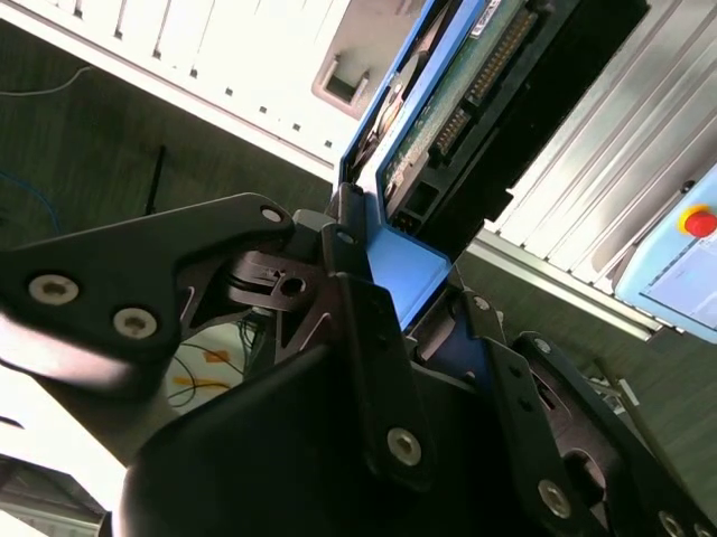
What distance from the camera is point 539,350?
0.121 m

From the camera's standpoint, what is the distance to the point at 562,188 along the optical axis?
1.730 ft

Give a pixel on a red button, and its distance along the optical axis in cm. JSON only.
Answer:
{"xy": [697, 222], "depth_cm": 48.1}

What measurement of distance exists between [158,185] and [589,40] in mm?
1465

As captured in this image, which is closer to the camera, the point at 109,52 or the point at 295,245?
the point at 295,245

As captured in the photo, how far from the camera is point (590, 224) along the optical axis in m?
0.552

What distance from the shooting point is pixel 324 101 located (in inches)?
18.40

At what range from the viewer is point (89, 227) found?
1.469m

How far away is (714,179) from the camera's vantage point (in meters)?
0.474

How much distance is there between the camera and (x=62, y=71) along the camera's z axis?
1224mm

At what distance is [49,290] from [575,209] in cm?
57.5

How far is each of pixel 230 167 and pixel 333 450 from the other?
1.386m

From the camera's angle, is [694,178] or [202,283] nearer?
[202,283]

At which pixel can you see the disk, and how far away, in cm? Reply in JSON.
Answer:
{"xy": [471, 91], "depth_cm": 11.8}

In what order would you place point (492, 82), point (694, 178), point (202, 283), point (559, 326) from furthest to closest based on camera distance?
point (559, 326)
point (694, 178)
point (492, 82)
point (202, 283)

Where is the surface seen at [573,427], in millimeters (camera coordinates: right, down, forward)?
(53, 40, 109)

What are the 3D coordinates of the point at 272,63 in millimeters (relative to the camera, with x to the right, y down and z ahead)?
(-89, -212, 461)

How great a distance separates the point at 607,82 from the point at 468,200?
0.448m

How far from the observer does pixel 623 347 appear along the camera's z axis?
1714mm
